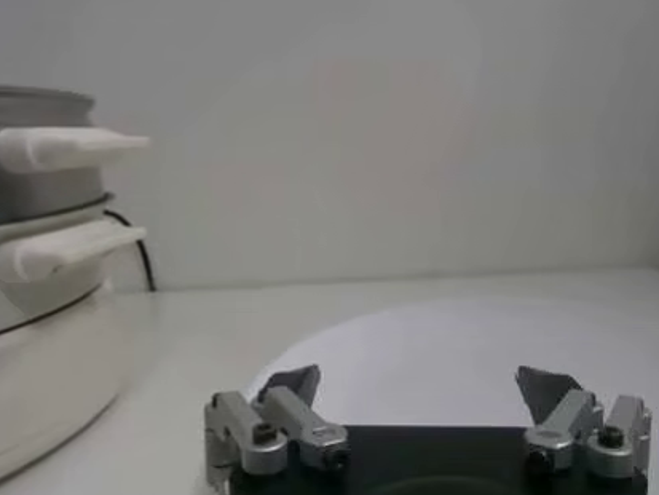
From the look of it, the point at <366, 2> is 23.2 inches from the camera.
In camera coordinates, the point at <519, 356> has a depth of 16.4 inches.
A straight line from the point at <327, 313> to the point at <471, 15> would be 14.6 inches long.
The camera is separated from the point at <291, 50> by 24.2 inches.
The point at <187, 134> is at a depth of 25.7 inches.
The depth at the point at <471, 15> is 22.7 inches.
The distance from the point at <551, 246> to the point at <519, 356> is 10.4 inches.
